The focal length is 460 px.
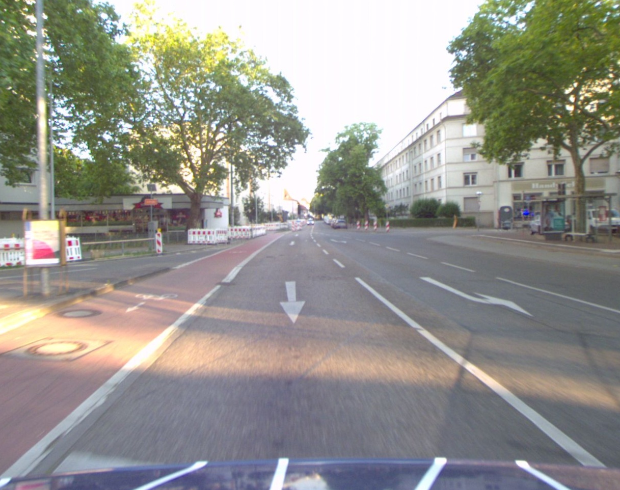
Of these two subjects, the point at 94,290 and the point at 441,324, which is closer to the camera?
the point at 441,324

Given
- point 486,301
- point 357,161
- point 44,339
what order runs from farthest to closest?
point 357,161, point 486,301, point 44,339

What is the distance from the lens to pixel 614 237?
1109 inches

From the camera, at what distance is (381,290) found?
11050 mm

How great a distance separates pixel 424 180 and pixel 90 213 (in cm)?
4682

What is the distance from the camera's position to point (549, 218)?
26.8 m

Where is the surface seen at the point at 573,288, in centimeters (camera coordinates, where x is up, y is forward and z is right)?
(-102, 1160, 632)

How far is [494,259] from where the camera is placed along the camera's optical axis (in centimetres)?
1954

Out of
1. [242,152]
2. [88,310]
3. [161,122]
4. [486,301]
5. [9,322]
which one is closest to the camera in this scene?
[9,322]

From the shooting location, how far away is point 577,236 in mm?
29346

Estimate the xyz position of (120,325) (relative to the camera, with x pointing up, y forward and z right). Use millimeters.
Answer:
(-1340, 7626, -3170)

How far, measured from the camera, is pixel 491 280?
42.0ft

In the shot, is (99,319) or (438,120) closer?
(99,319)

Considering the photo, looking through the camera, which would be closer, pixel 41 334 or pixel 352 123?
pixel 41 334

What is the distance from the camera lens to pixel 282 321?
819cm

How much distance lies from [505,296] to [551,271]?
608 centimetres

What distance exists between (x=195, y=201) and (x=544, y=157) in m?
33.7

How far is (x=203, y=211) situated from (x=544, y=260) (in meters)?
33.5

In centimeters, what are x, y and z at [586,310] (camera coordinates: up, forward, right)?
(-117, 876, 499)

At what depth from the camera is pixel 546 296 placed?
34.1ft

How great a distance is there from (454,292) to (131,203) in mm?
35904

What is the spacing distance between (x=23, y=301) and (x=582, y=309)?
1057cm

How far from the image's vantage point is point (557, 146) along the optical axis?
122 ft
